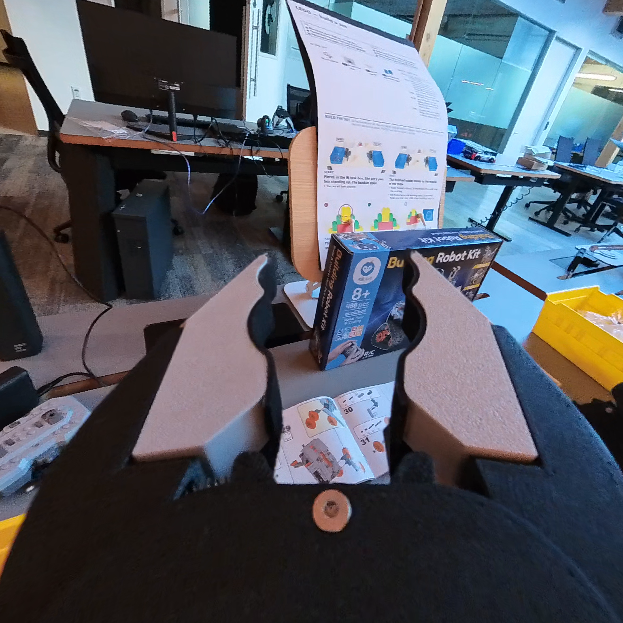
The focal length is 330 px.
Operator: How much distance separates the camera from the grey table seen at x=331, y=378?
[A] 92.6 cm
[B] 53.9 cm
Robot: B
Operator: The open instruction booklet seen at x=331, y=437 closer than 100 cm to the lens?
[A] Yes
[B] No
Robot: A
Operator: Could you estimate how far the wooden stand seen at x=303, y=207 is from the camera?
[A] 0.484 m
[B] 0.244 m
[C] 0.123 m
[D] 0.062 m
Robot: A
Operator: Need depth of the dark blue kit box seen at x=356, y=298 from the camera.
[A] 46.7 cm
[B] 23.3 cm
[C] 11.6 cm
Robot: A
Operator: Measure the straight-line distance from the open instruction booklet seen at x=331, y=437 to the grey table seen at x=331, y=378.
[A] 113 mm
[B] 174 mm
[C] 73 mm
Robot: A
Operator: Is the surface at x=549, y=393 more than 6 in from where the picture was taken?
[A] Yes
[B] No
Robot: B
